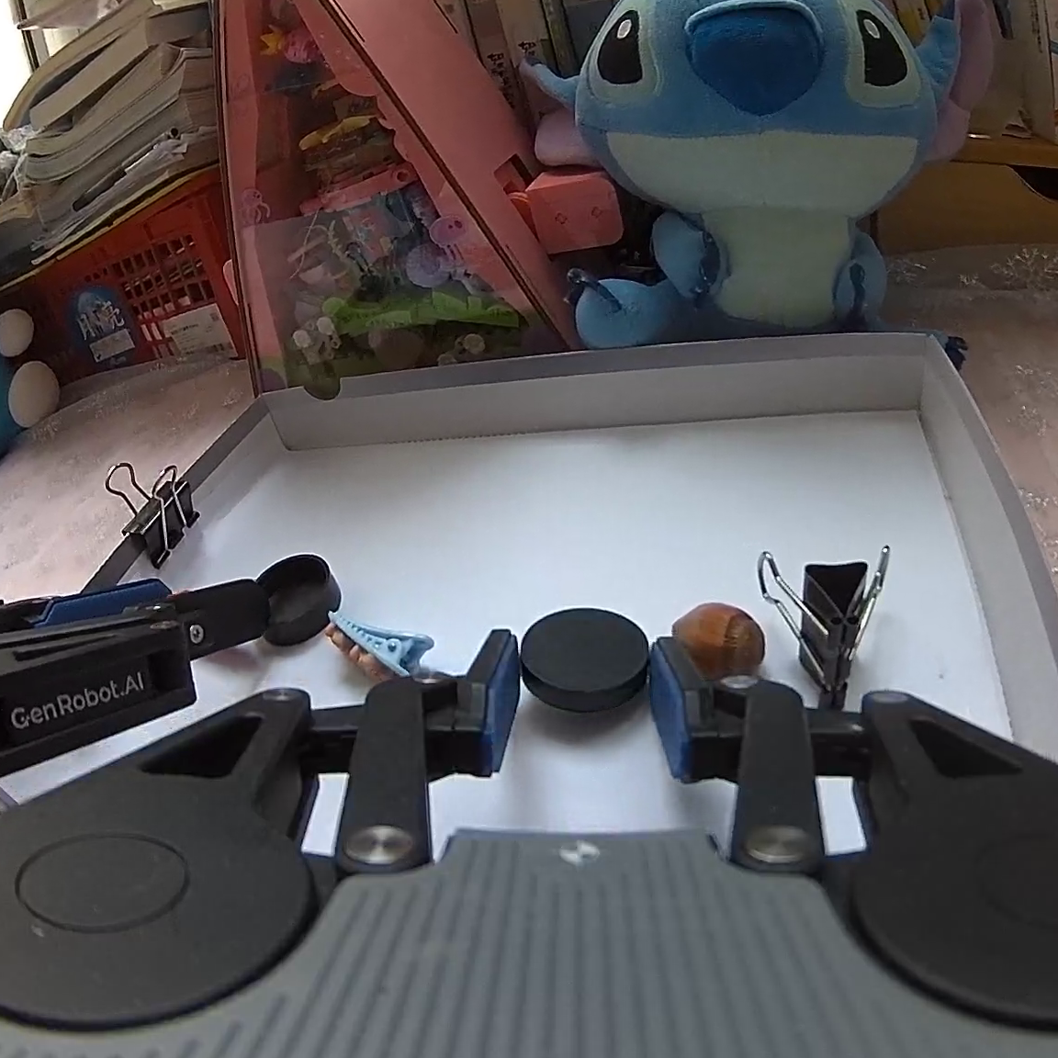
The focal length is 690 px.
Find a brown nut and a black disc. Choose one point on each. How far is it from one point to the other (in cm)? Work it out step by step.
Brown nut: pixel (717, 631), depth ≈ 16.5 cm
Black disc: pixel (585, 661), depth ≈ 15.6 cm
Difference in the image plane ≈ 3.3 cm
Depth difference = 16.5 - 15.6 = 0.9 cm
Straight-line distance = √(difference in the image plane² + depth difference²) = √(3.3² + 0.9²) = 3.4 cm
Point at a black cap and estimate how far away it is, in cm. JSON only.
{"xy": [301, 596], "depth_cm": 21.5}
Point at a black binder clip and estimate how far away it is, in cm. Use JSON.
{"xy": [828, 616], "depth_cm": 14.9}
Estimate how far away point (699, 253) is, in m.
0.249
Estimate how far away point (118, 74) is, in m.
0.309
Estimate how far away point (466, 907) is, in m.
0.048
